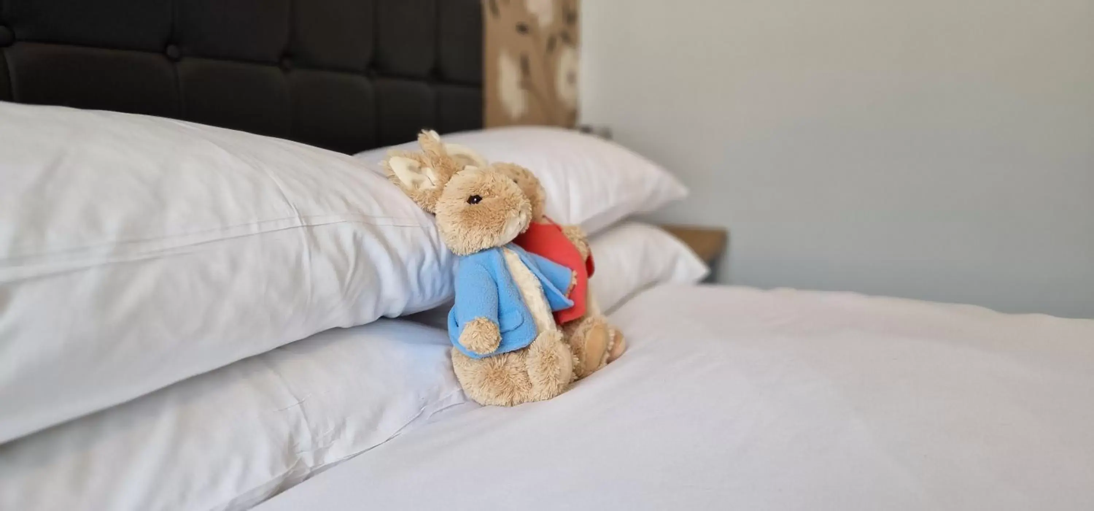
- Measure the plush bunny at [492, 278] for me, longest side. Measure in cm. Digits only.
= 24.3
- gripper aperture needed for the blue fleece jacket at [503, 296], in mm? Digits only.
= 109
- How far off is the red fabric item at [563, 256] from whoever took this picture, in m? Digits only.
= 0.832
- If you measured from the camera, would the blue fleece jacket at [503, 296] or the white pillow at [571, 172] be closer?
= blue fleece jacket
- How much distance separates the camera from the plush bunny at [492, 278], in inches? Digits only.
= 28.7
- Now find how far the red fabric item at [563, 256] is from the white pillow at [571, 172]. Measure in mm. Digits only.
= 190
